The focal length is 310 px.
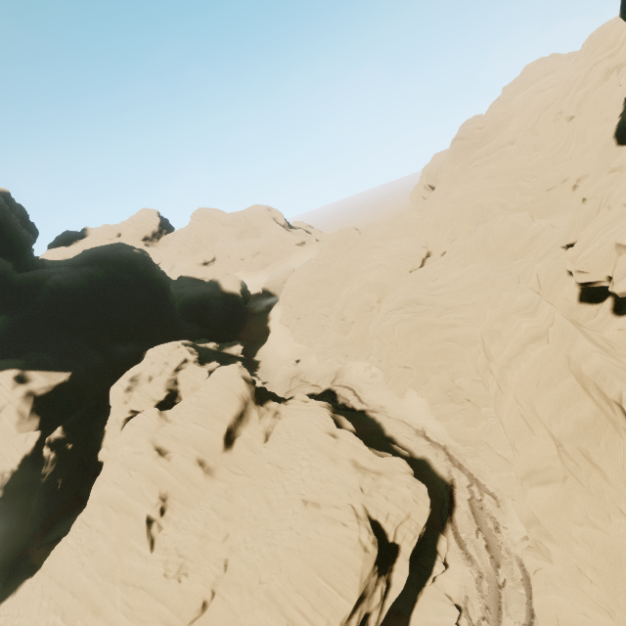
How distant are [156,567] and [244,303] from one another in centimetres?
5787

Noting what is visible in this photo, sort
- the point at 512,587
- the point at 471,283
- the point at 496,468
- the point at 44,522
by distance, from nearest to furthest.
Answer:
the point at 512,587, the point at 496,468, the point at 471,283, the point at 44,522

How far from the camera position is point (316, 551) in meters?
16.3

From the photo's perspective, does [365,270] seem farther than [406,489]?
Yes

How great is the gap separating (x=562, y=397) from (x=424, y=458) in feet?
65.8

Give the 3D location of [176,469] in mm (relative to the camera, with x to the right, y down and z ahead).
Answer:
(-9488, 10849, 21766)

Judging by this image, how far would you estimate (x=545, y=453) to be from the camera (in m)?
10.6

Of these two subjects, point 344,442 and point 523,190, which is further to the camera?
point 523,190

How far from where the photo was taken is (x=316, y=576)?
1570 cm

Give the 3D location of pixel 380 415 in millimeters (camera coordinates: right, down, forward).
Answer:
(7218, 11011, 33719)

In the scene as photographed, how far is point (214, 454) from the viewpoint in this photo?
23.4 metres

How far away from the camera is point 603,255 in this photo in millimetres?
8750

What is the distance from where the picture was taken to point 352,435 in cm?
2509

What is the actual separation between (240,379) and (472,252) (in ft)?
85.5

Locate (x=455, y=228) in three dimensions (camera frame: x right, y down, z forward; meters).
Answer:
(16.91, -10.05, 37.19)

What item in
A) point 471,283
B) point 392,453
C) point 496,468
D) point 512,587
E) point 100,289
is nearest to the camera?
point 512,587

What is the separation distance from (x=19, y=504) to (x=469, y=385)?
152ft

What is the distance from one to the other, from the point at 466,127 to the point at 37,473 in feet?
214

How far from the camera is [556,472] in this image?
33.4 ft

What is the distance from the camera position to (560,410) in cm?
938

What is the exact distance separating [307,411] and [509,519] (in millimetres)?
15916

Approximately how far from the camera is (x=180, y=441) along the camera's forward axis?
78.7 feet

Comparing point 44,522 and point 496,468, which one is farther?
point 44,522
